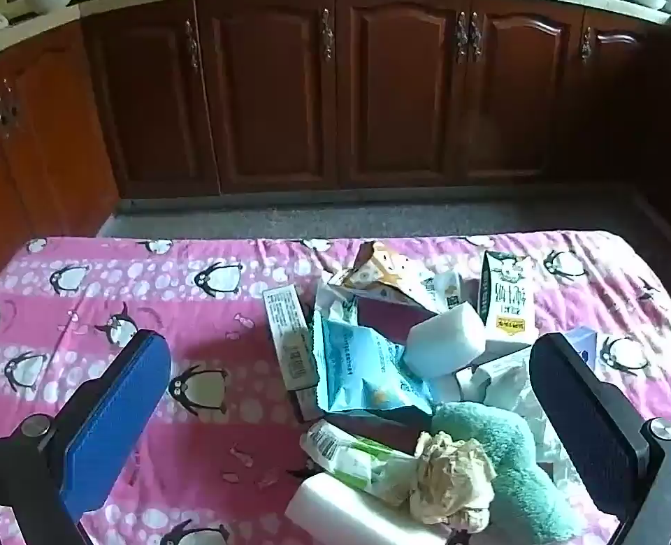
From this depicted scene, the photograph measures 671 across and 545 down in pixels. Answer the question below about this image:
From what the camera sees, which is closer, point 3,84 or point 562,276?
point 562,276

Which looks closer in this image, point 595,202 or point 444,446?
point 444,446

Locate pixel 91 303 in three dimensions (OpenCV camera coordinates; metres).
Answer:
(-0.261, 0.040, 0.412)

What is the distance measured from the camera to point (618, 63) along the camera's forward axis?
1116 mm

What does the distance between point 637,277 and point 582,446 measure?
1.443 ft

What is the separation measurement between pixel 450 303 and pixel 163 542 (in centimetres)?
31.5

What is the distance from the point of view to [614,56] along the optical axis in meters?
1.10

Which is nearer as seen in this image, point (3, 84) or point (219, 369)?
point (219, 369)

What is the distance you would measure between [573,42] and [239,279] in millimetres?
1299

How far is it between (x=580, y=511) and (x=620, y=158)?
1576 mm

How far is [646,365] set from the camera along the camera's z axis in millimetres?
324

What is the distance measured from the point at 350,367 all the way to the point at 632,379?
263mm

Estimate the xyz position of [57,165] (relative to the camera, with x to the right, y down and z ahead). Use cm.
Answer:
(-77.8, -27.3, 99.5)

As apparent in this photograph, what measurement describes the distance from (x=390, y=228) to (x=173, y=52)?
2.867 ft

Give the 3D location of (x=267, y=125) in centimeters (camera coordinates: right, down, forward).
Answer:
(-21.3, -44.8, 126.3)

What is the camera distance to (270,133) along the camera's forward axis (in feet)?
4.21

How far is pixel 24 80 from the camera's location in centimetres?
78.4

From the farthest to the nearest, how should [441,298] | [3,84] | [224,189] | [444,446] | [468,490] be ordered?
[224,189] > [3,84] > [441,298] > [444,446] > [468,490]

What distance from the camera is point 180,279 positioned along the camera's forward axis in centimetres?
44.2

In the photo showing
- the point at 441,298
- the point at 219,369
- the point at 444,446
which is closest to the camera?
the point at 444,446

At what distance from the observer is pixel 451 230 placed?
4.506 ft

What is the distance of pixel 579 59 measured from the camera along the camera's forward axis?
1120 millimetres

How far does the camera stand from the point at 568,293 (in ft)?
1.34
